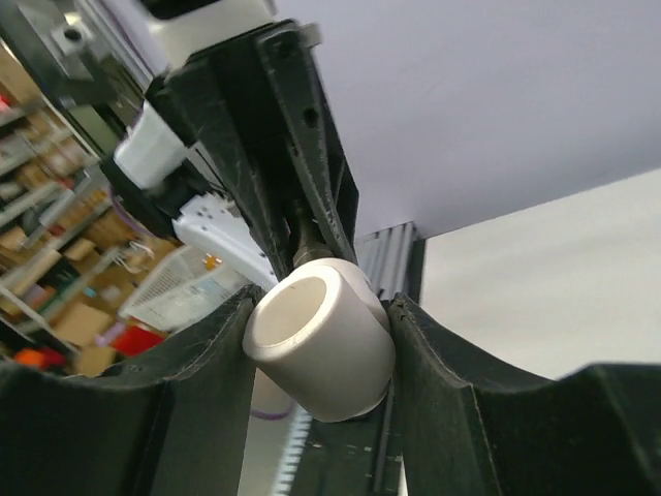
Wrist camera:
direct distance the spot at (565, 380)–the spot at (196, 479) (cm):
6.9
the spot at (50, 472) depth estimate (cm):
4.0
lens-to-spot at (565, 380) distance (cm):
4.0
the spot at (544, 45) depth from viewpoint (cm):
55.1
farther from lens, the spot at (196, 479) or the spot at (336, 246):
spot at (336, 246)
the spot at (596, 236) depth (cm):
51.4
